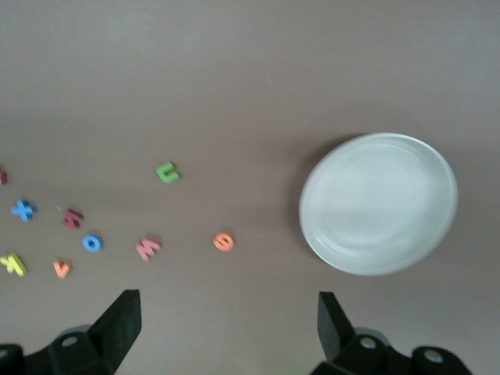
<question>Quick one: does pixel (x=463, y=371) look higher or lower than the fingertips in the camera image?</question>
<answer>Pixel (x=463, y=371) is lower in the camera image.</answer>
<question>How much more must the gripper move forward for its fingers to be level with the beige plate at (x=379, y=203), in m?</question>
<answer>The gripper's remaining advance to be level with the beige plate at (x=379, y=203) is 0.246 meters.</answer>
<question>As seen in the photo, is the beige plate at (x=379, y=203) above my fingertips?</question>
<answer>Yes.</answer>
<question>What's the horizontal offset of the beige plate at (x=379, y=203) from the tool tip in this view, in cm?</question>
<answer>The lateral offset of the beige plate at (x=379, y=203) from the gripper fingertips is 18.6 centimeters to the right.</answer>
